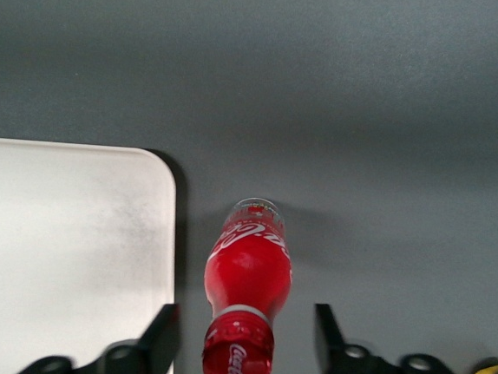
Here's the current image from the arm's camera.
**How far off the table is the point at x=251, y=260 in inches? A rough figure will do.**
Its height is 5 inches.

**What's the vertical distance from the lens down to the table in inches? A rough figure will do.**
The camera is at 11 inches.

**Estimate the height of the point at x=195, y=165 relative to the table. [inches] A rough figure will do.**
It's 0 inches up.

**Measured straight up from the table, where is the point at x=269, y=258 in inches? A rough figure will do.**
Its height is 5 inches.

